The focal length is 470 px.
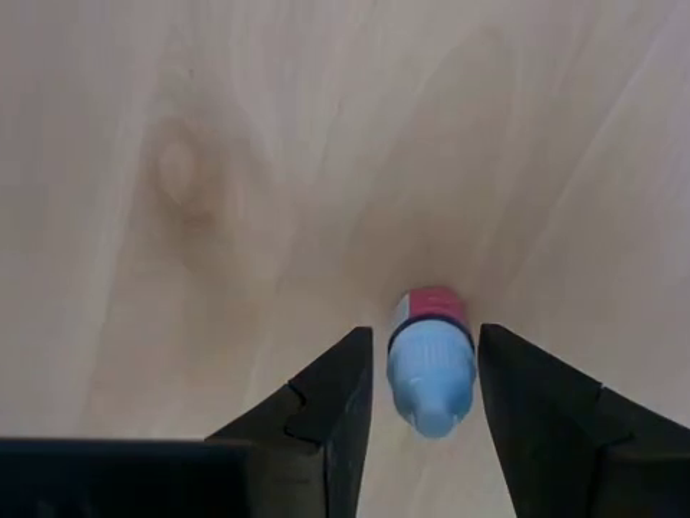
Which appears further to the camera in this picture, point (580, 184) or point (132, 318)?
point (132, 318)

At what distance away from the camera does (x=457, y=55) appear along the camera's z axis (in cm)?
11.1

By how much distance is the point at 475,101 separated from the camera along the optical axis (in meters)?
0.11

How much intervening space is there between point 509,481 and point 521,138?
78 mm

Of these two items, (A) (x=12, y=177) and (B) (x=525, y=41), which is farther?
(A) (x=12, y=177)

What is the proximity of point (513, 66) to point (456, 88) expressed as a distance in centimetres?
1.4

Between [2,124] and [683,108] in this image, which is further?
[2,124]

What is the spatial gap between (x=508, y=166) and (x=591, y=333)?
0.05 metres

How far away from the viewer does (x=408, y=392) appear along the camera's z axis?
92 millimetres

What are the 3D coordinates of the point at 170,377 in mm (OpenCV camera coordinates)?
(-50, 34, 136)

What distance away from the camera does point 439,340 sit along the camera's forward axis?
95 mm

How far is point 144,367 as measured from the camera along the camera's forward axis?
13.6 cm

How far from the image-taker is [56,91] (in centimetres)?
12.5

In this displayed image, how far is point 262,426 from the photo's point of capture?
0.06 metres

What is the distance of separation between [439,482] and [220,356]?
0.07 metres

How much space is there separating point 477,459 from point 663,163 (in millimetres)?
92

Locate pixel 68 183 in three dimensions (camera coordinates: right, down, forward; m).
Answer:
(-0.075, -0.020, 0.129)

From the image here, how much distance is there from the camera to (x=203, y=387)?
135 mm

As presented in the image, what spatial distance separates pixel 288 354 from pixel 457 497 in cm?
6.4

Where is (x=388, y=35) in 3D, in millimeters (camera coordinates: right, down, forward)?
(11, -54, 112)

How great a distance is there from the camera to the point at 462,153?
4.53 inches
